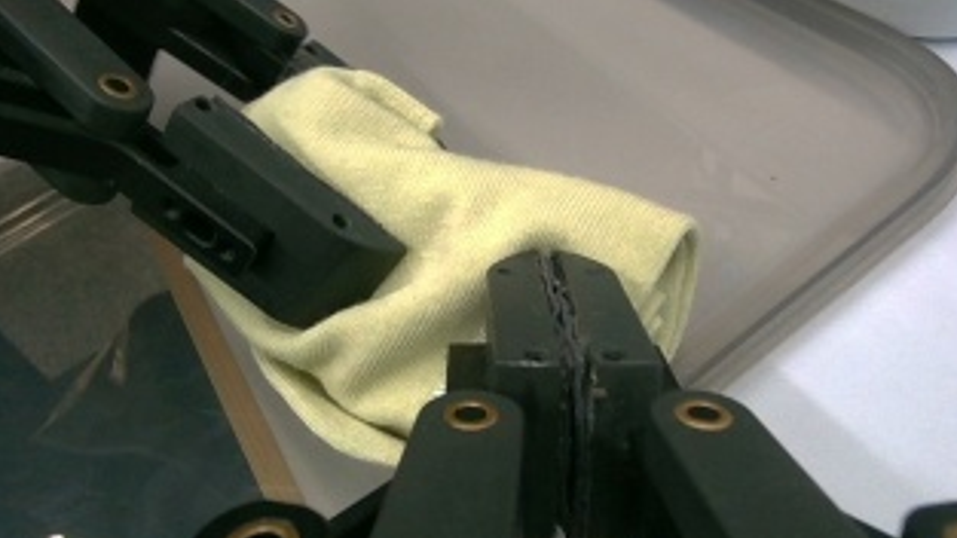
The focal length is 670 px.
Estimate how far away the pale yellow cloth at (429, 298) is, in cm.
9.5
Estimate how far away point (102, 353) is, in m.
0.15
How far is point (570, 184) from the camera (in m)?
0.09
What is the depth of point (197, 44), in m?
0.14
